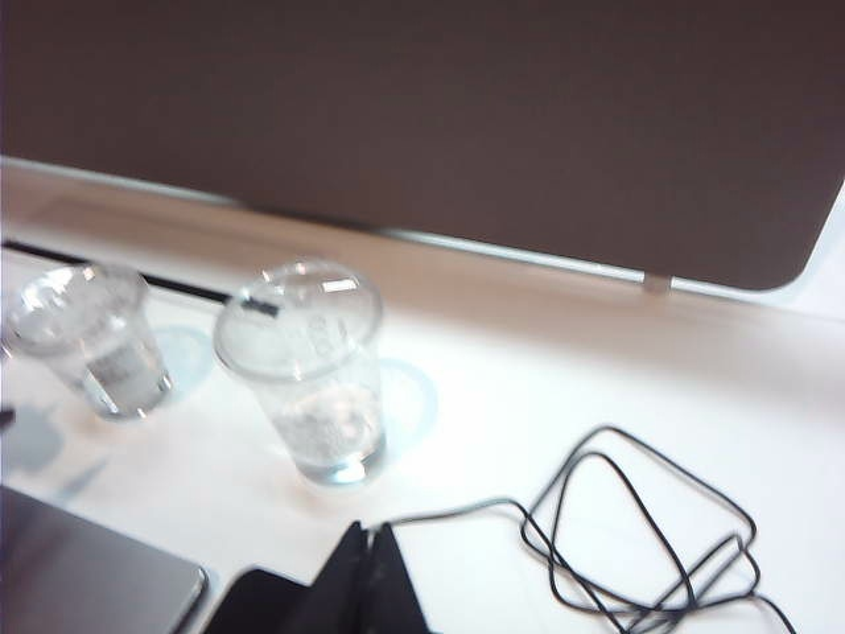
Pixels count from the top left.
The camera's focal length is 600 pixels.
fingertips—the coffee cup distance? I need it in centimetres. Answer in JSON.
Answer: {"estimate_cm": 38.5}
